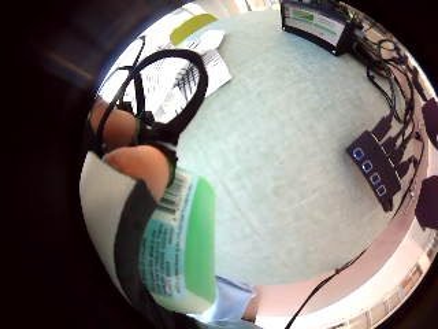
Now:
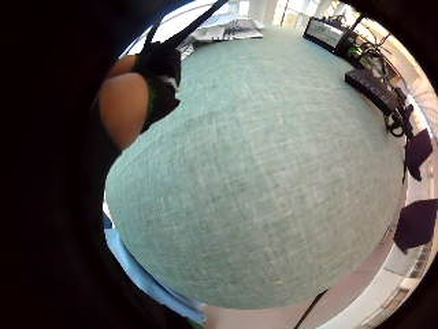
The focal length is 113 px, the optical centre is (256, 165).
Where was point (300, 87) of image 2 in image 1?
[288, 199]
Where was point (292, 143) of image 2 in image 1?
[280, 245]
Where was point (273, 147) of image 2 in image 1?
[271, 248]
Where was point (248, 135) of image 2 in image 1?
[258, 245]
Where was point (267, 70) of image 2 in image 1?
[256, 185]
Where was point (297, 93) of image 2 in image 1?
[285, 209]
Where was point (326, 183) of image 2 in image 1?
[299, 255]
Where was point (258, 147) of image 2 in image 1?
[264, 249]
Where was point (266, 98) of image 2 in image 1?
[262, 222]
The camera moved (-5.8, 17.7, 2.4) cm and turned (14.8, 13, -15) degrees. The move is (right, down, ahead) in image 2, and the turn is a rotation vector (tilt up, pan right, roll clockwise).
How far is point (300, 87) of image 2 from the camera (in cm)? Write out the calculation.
In image 1: (288, 199)
Lens distortion: too large to triangulate
Depth by eye: about 10.4 cm
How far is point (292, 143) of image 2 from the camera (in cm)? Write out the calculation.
In image 1: (280, 245)
Lens distortion: too large to triangulate
Depth by eye: about 8.5 cm
